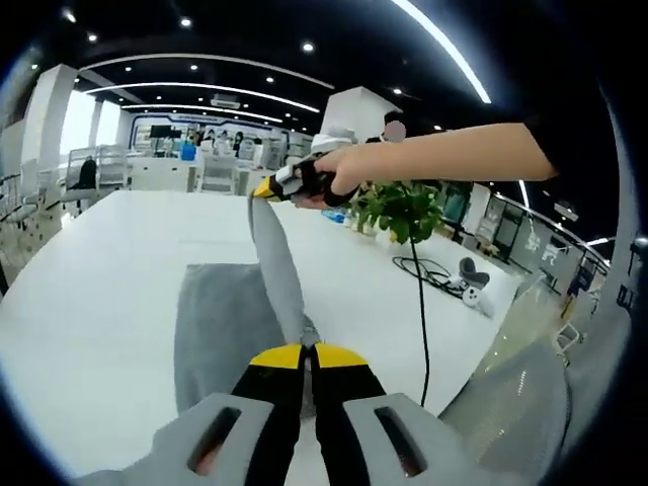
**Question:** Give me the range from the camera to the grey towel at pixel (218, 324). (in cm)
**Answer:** 28.9 centimetres

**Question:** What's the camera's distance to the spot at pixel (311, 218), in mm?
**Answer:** 1011 millimetres

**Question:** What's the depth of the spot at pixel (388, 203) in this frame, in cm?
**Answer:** 77.3 centimetres

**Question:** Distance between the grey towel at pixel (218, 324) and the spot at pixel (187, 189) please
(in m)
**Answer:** 2.629 metres

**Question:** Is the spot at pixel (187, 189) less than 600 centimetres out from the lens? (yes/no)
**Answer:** Yes

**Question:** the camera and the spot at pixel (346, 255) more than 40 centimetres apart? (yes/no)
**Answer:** Yes

